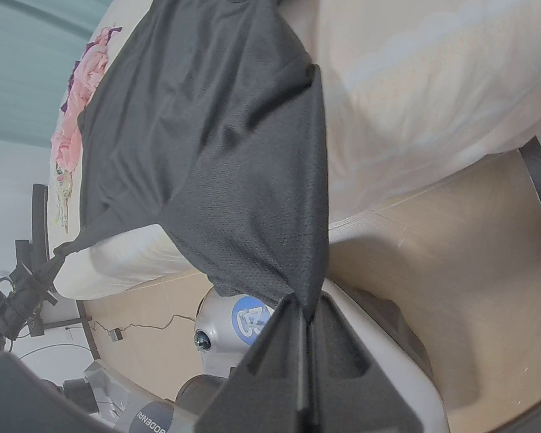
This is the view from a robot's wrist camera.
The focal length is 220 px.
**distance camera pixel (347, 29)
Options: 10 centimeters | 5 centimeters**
10 centimeters

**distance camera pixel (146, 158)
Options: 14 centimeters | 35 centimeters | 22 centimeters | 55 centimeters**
22 centimeters

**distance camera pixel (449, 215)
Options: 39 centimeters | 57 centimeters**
39 centimeters

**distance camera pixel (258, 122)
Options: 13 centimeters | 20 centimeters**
13 centimeters

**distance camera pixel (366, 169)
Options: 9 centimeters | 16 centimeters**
16 centimeters

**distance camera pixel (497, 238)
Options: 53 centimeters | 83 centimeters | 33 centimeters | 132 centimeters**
33 centimeters

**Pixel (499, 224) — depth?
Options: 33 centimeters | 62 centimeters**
33 centimeters

